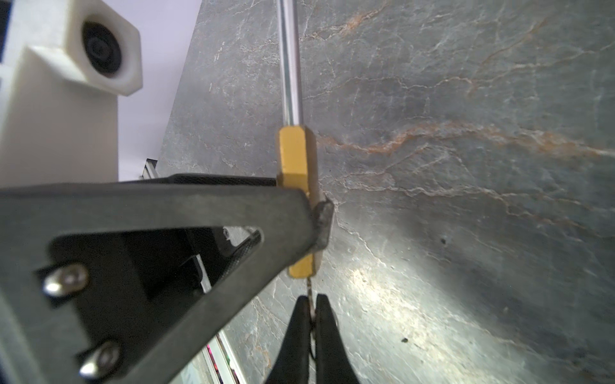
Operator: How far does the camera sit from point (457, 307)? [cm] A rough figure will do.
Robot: 12 cm
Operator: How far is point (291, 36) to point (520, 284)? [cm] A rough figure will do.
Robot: 15 cm
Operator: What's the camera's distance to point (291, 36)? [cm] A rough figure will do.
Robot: 7 cm
